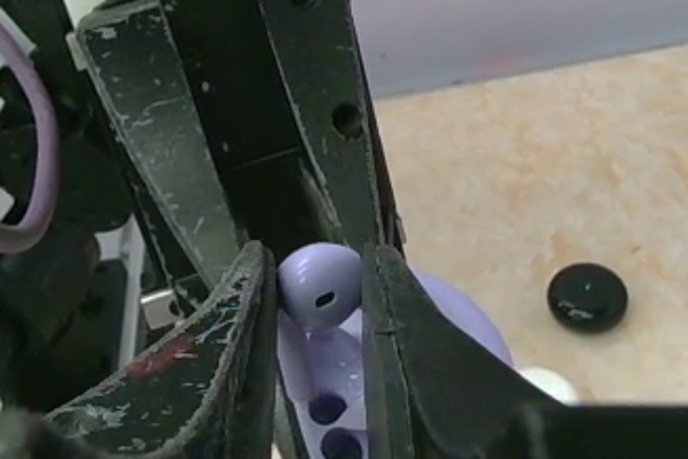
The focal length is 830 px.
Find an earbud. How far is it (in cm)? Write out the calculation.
Pixel: (320, 274)
Edges: (319, 243), (319, 329)
Size in pixels = 329 - 243 = 86 px
True size: about 1.5 cm
Distance = focal length * true size / size in pixels = 830 * 1.5 / 86 = 14.5 cm
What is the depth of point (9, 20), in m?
0.316
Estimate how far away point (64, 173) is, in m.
0.321
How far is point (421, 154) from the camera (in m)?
0.659
